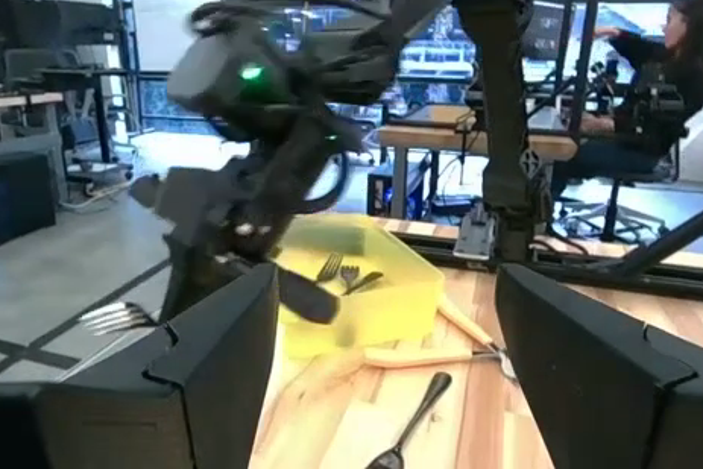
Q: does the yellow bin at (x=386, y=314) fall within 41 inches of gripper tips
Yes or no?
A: Yes.
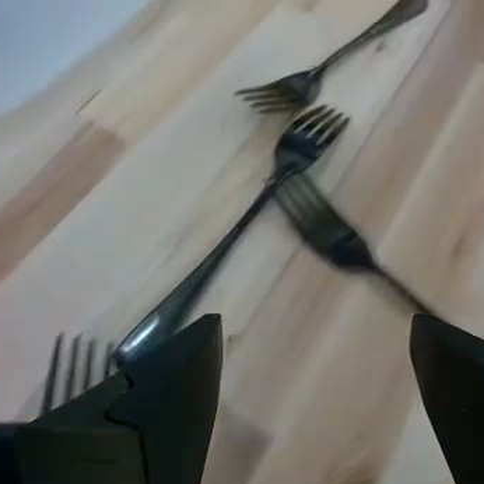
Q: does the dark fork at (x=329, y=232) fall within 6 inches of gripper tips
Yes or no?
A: Yes.
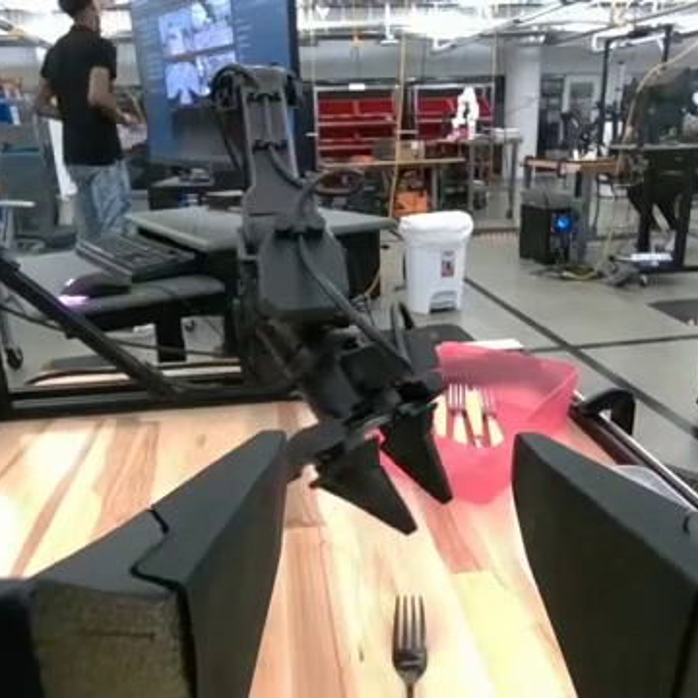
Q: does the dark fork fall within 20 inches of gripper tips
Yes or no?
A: Yes.
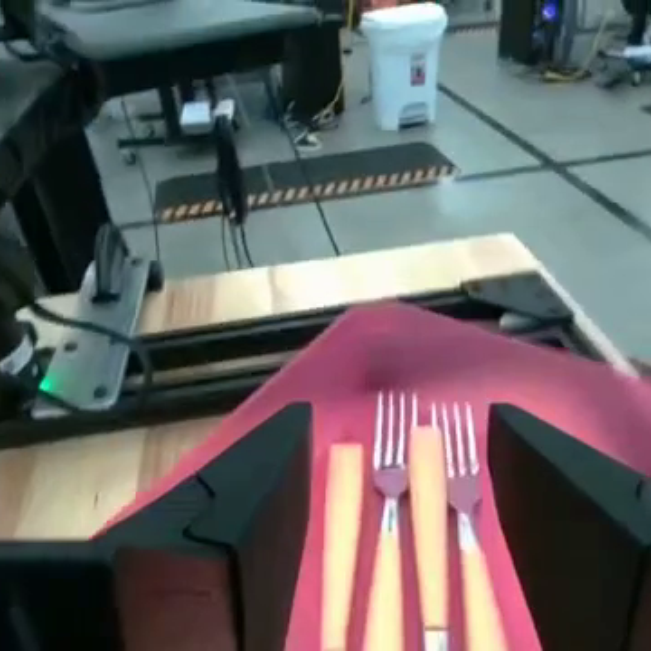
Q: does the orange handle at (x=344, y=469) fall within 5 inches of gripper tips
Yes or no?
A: No.
